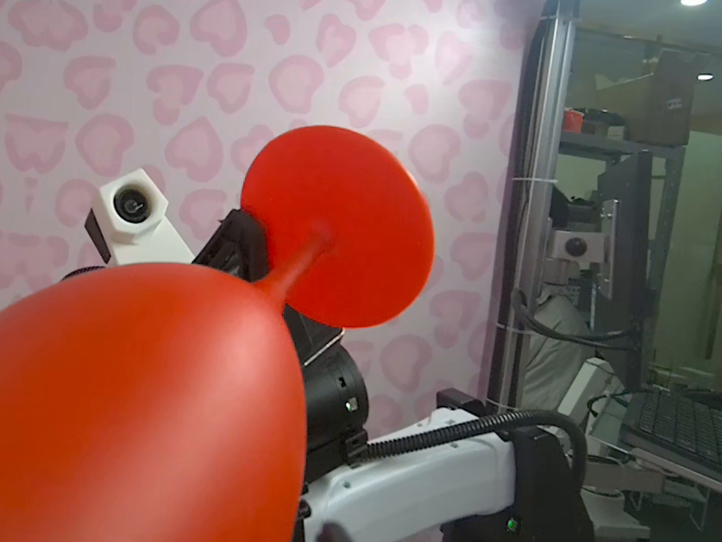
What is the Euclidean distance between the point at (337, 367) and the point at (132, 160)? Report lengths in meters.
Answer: 0.431
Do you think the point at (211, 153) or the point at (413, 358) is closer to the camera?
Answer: point at (211, 153)
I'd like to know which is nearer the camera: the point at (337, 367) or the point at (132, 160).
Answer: point at (337, 367)
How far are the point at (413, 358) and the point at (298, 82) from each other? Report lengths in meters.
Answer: 0.377
